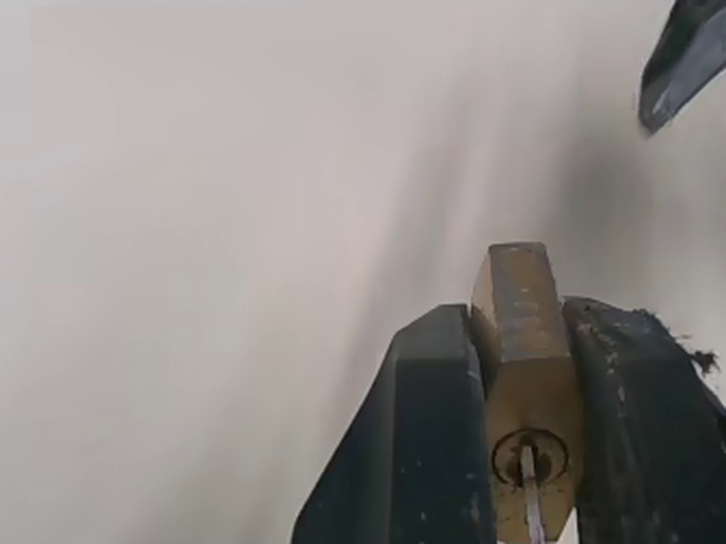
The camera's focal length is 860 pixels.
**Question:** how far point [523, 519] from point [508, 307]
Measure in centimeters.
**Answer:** 2.2 cm

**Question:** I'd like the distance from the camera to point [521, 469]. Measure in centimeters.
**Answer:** 8.6 cm

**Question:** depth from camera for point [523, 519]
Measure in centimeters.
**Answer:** 8.8 cm

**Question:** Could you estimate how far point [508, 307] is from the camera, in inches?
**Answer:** 3.6 in

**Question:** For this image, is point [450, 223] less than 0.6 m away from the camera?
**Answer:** Yes

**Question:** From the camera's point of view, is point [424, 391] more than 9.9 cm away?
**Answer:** No

